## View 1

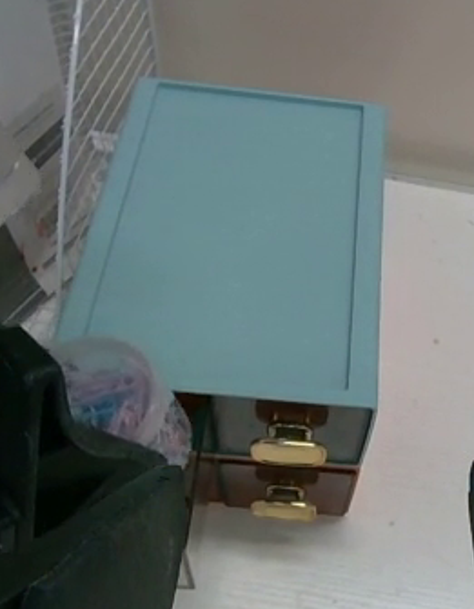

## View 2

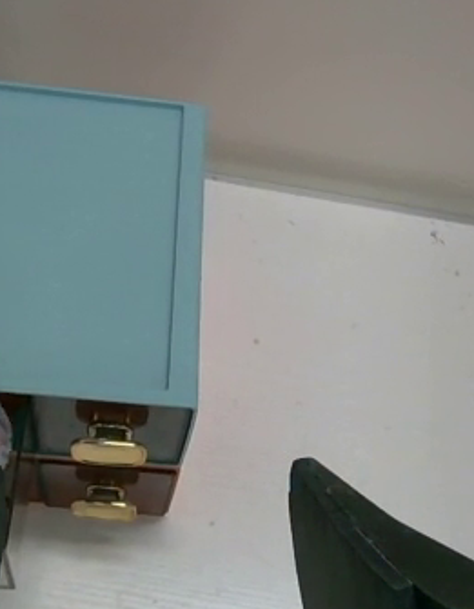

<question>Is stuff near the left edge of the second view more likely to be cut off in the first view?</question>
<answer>no</answer>
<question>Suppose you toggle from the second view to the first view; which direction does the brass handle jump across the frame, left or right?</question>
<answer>right</answer>
